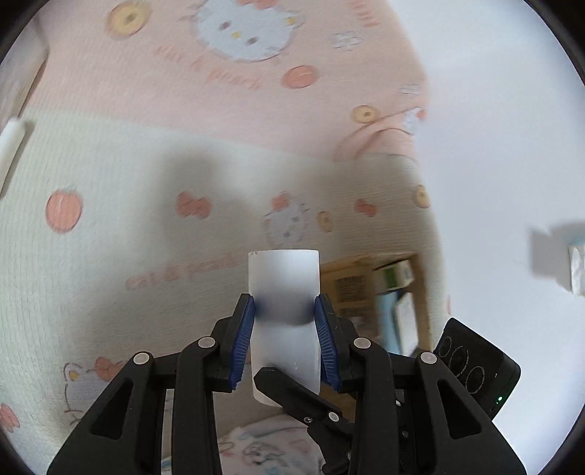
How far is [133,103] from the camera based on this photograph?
0.238m

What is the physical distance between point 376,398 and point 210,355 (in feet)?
0.192

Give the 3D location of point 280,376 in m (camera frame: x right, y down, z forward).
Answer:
(-0.004, 0.073, 0.108)

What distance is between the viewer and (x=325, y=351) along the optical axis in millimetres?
85

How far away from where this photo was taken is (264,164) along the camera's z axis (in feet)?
1.444

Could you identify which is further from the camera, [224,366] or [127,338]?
[127,338]

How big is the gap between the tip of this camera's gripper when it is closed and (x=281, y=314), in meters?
0.018

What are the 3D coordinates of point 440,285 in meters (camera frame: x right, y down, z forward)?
(0.340, 0.092, 0.417)

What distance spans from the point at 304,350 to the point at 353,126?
0.554 metres

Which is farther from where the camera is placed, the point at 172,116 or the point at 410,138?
the point at 410,138

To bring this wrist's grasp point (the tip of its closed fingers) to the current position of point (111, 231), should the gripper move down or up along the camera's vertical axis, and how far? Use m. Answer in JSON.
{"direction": "up", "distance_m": 0.050}

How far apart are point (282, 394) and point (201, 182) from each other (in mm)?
316

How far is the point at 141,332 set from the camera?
0.698 ft

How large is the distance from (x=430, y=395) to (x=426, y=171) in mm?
598

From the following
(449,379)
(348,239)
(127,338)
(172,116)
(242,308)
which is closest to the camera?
(449,379)

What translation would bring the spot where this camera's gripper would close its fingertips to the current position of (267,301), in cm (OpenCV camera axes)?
(-1.1, -0.5, -1.6)

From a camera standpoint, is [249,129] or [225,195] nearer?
[225,195]

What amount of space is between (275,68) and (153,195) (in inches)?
12.24

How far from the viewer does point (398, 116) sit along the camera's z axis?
472 millimetres

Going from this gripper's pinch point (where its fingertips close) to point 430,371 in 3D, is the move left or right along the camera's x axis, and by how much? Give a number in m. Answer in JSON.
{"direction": "right", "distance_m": 0.050}

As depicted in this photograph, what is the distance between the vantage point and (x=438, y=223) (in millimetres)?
455

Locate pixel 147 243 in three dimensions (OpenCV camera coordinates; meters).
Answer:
(-0.181, -0.001, 0.247)

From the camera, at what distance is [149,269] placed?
0.796 ft

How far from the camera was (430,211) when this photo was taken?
1.470 ft

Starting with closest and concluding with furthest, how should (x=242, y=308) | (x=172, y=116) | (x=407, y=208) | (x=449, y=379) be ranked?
(x=449, y=379) < (x=242, y=308) < (x=172, y=116) < (x=407, y=208)

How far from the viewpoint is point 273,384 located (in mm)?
107

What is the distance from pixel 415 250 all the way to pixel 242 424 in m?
0.482
